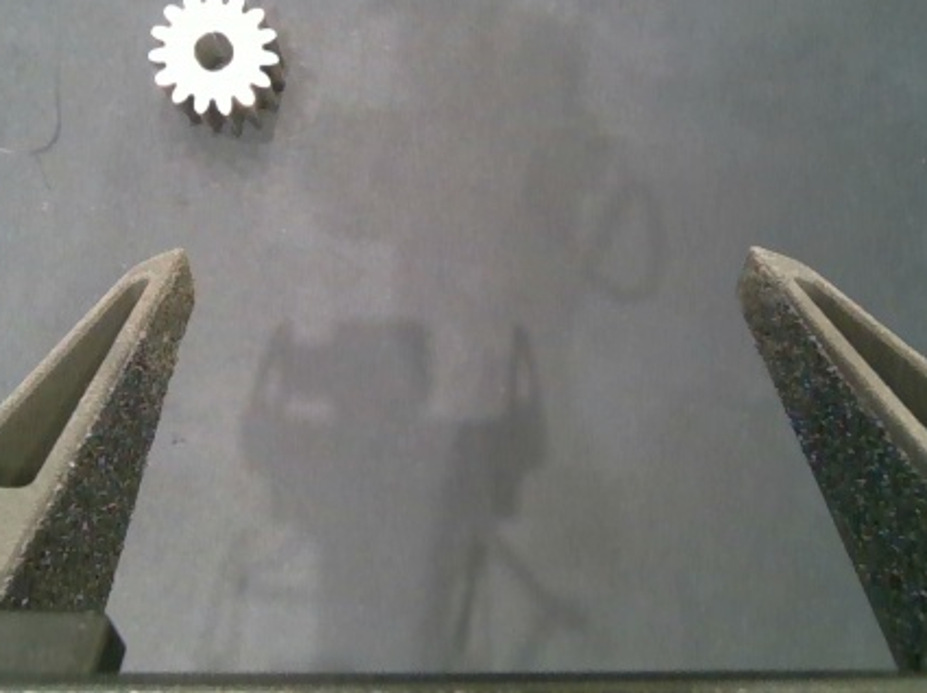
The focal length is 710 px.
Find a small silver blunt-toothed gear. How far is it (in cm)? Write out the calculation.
Pixel: (219, 59)
Edges: (175, 103), (263, 15)
Size in pixels = sqrt((263 - 175)**2 + (103 - 15)**2) = 124 px
Physical size ~ 4.9 cm
Depth = focal length * physical size / size in pixels = 710 * 4.9 / 124 = 28.1 cm
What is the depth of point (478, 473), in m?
0.31
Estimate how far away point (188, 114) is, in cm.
29.4
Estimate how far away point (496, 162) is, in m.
0.32
